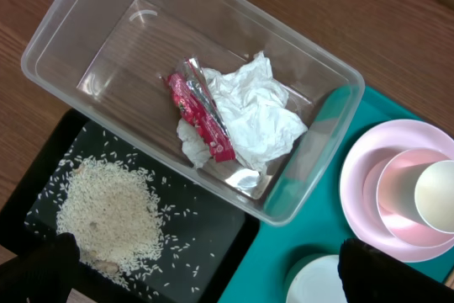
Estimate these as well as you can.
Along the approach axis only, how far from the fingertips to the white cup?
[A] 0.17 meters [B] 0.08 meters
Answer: [A] 0.17 meters
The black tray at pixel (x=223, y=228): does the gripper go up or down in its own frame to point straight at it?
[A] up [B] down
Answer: [B] down
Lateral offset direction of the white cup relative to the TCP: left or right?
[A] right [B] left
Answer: [A] right
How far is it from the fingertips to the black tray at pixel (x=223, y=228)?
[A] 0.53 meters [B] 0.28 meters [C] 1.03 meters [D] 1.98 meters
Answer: [B] 0.28 meters
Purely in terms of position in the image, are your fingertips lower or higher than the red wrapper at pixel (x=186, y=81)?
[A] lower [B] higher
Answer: [A] lower
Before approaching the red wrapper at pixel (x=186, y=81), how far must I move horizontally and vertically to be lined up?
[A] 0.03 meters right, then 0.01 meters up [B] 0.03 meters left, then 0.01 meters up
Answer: [B] 0.03 meters left, then 0.01 meters up
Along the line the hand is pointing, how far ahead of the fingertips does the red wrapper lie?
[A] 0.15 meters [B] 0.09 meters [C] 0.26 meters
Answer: [C] 0.26 meters
